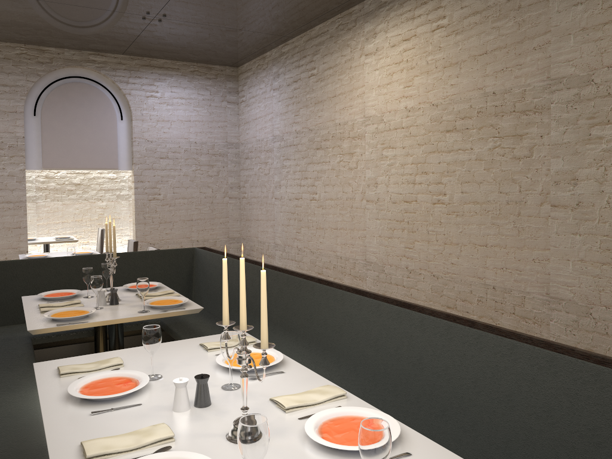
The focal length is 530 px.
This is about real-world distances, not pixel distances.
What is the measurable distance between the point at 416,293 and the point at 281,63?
4439 mm

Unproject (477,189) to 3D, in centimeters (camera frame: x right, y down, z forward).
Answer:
(162, -17, 500)

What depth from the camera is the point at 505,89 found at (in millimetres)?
4693

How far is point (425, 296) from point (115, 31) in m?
5.62

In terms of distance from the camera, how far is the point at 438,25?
5375 millimetres

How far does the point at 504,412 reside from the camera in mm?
2043

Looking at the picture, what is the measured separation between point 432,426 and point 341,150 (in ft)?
16.2

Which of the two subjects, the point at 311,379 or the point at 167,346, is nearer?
the point at 311,379

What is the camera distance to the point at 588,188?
406 cm

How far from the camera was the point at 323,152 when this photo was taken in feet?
24.2

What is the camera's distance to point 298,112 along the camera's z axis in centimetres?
797

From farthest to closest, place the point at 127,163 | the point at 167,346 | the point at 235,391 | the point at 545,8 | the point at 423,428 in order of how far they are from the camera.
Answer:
the point at 127,163, the point at 545,8, the point at 167,346, the point at 423,428, the point at 235,391

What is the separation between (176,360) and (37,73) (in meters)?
7.27

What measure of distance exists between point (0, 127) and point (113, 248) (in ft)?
18.1

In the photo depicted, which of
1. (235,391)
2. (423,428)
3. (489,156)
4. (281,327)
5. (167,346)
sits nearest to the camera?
(235,391)

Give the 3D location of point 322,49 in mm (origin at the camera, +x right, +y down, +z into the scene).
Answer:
(227, -2177, 7325)

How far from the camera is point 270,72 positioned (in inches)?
344

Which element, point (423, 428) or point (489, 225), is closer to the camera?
point (423, 428)

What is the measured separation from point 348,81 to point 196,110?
373cm

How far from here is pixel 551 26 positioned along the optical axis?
4281 millimetres

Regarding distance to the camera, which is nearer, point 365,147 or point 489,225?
point 489,225

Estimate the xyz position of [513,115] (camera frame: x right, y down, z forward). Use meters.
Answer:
(1.81, -0.80, 4.63)

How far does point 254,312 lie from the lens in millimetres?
4065
